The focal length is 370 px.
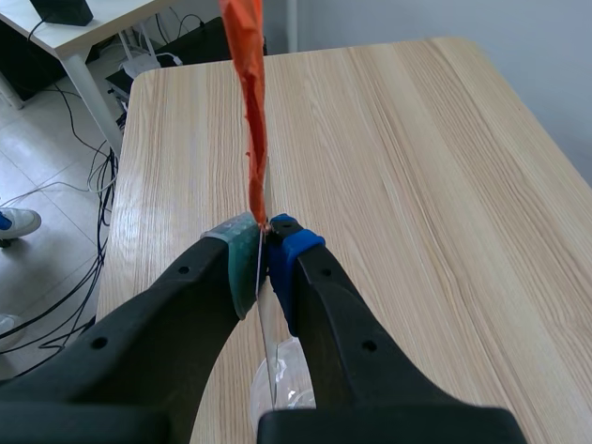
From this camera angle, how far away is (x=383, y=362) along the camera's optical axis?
2.47 inches

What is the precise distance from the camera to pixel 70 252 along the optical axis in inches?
55.25

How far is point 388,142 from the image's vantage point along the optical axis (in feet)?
1.703

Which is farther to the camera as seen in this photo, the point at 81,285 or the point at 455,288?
the point at 81,285

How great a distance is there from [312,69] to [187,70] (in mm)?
217

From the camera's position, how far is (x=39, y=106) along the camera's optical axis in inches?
75.52

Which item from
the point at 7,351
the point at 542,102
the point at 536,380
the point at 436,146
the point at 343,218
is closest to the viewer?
the point at 536,380

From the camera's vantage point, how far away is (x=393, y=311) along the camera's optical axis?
38.0cm

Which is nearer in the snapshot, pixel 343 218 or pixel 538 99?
pixel 343 218

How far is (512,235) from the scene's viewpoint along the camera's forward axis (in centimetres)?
42.6

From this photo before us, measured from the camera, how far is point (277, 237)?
0.361 ft

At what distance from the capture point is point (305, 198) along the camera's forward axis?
1.530ft

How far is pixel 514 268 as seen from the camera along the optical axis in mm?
402

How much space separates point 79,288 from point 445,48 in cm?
136.0

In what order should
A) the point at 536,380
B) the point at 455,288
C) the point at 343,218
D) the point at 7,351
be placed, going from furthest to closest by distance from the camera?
1. the point at 7,351
2. the point at 343,218
3. the point at 455,288
4. the point at 536,380

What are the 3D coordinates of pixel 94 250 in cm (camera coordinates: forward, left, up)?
(140.6, 77.2, -10.8)

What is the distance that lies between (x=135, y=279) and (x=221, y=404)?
16.9cm

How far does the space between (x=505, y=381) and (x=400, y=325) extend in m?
0.106

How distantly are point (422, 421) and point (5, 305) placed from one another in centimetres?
164.8

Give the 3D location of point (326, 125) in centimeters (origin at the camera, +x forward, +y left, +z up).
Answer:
(54.4, -4.6, 14.3)

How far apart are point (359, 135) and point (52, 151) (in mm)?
1743

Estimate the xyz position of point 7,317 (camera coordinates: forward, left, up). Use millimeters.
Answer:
(1246, 981, -325)

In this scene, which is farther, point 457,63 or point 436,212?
point 457,63
